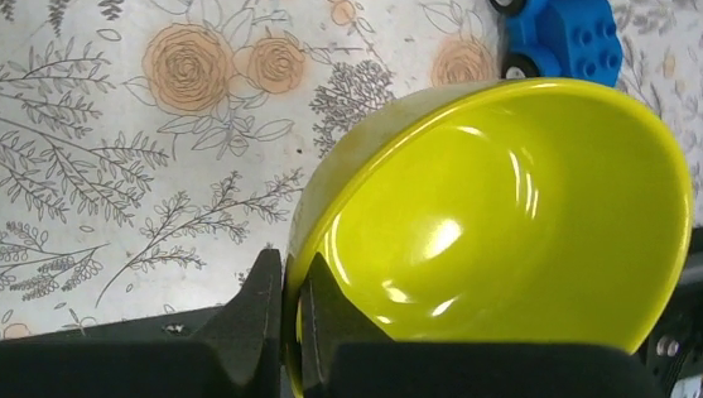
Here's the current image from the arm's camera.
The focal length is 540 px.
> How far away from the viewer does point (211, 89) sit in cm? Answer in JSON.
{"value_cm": 24.1}
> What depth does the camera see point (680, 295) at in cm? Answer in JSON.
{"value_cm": 39.9}
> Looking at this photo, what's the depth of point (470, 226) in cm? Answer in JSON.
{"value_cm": 18.1}
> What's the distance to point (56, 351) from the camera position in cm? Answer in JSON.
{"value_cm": 3.3}
